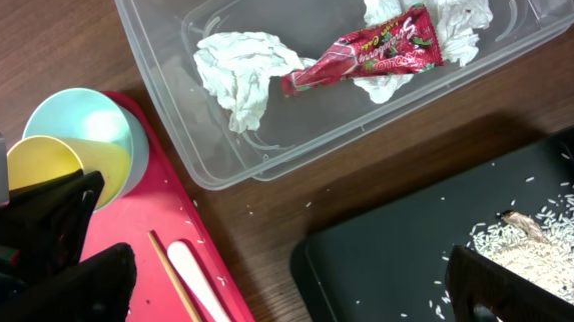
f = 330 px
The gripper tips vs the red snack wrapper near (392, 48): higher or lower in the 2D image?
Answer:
lower
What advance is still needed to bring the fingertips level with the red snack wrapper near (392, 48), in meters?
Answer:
about 0.207 meters
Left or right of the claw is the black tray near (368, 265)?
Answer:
right
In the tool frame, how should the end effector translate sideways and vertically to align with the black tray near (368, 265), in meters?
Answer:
0.070 meters to the right / 0.157 meters down
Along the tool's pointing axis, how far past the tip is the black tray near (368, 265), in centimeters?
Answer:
about 15.3 centimeters
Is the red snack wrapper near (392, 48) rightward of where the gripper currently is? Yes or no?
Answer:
yes
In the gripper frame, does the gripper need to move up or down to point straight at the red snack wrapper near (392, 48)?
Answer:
up
